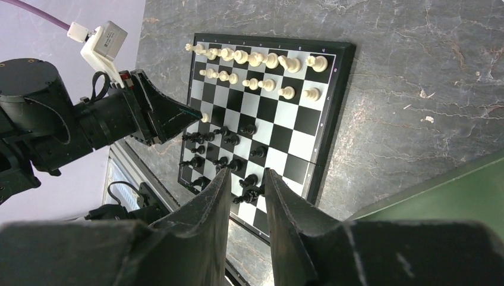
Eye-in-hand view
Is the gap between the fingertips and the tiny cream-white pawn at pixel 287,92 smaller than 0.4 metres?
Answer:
Yes.
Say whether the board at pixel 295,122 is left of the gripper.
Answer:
No.
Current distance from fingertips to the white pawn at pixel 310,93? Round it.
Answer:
0.18 metres.
